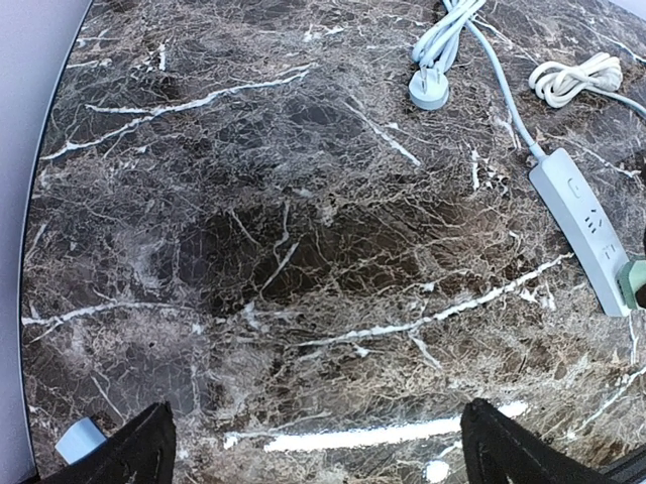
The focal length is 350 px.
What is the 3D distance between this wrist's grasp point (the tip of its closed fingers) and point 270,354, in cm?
15.8

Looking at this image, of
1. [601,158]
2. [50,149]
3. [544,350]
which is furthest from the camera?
[601,158]

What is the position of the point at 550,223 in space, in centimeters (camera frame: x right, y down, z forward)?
(22.1, -1.8, 27.3)

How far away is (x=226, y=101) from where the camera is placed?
0.931 ft

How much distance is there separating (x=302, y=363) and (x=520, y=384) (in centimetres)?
18.8

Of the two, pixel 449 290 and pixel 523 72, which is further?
pixel 523 72

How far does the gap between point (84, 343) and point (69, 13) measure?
429 millimetres

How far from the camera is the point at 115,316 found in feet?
0.802

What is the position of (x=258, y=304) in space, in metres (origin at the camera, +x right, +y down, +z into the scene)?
(-0.041, 0.045, 0.251)

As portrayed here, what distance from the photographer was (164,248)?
0.841 ft

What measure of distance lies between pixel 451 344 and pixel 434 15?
0.344 metres

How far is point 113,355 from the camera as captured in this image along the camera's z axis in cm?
23.8

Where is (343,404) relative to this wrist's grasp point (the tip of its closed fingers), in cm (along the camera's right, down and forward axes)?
(1.9, 6.7, 14.6)

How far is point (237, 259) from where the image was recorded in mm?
257

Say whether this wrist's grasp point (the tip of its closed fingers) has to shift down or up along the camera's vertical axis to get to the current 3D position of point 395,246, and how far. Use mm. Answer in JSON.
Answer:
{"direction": "up", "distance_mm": 51}

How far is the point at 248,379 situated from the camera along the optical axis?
240mm

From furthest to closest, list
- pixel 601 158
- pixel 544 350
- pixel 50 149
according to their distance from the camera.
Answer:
pixel 601 158
pixel 50 149
pixel 544 350

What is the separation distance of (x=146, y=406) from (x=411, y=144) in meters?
0.308

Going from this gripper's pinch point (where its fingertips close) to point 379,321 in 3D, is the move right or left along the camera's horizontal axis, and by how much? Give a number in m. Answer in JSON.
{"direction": "right", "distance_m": 0.045}

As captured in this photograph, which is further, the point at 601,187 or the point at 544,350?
the point at 601,187

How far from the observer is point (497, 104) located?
11.62 inches

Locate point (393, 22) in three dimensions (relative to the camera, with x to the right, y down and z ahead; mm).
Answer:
(83, -234, 310)

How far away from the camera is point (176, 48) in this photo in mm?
296

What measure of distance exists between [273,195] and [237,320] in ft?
0.327

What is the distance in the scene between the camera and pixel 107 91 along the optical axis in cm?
28.5

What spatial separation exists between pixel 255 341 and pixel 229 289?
0.043 metres

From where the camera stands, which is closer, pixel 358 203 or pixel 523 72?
pixel 358 203
